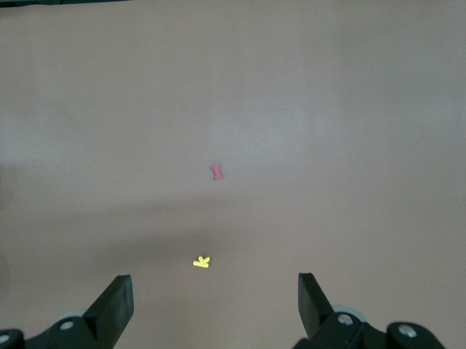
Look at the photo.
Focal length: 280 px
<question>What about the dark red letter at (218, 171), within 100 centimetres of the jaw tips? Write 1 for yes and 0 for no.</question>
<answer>1</answer>
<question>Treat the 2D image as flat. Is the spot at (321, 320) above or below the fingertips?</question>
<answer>below</answer>
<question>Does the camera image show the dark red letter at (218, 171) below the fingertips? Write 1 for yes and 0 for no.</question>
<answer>0</answer>
